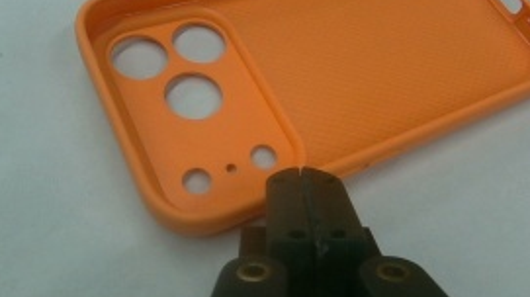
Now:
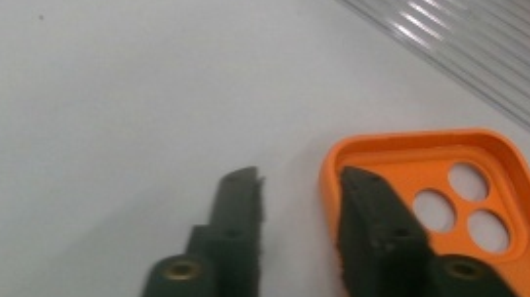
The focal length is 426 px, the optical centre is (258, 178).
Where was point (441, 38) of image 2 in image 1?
out of view
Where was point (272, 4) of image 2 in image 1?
out of view
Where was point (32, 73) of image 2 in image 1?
out of view
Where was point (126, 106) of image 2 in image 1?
out of view
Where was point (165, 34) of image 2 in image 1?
out of view
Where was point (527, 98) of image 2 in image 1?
out of view
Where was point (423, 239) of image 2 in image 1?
on the gripper
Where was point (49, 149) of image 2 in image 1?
out of view
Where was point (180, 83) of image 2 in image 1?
out of view
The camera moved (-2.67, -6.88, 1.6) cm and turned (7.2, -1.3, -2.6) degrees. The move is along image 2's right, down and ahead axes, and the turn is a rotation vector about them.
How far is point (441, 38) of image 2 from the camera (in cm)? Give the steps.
In image 1: out of view, so can't triangulate
Estimated depth ≈ 20.4 cm
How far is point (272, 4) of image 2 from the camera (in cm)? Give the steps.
In image 1: out of view, so can't triangulate
Estimated depth ≈ 19.7 cm
